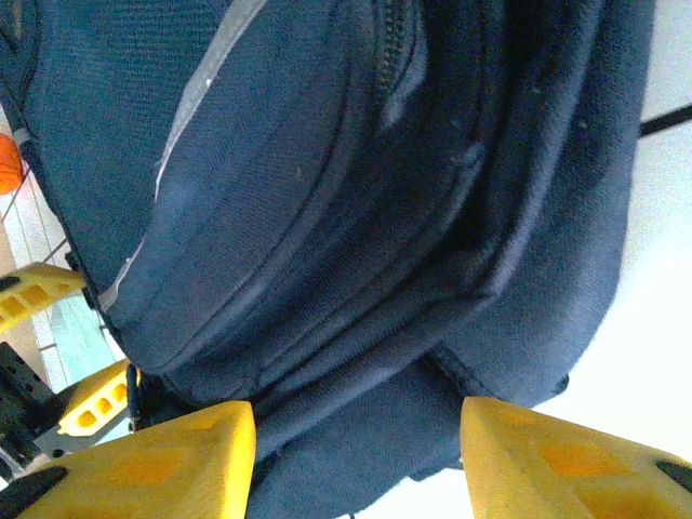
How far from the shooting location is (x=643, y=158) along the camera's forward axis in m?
0.11

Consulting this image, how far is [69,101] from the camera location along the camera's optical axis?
0.691 ft

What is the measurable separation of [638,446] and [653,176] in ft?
0.25

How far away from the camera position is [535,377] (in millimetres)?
122

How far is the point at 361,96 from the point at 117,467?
0.10 m

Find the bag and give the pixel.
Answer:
(368, 271)

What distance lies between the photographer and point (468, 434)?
0.283ft

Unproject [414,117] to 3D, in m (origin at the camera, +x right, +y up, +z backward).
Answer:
(0.019, 0.041, -0.119)

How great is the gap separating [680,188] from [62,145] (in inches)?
10.57

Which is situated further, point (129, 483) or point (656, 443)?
point (656, 443)

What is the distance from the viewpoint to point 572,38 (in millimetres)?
95

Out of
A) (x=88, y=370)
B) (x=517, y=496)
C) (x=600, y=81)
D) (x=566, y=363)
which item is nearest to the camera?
(x=517, y=496)

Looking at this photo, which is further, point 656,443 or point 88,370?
point 88,370

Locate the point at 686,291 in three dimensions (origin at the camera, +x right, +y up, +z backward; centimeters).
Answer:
(8.9, -0.7, -11.0)

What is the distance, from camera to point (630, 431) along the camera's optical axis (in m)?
0.12

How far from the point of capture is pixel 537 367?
4.72 inches

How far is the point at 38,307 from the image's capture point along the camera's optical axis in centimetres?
25.1
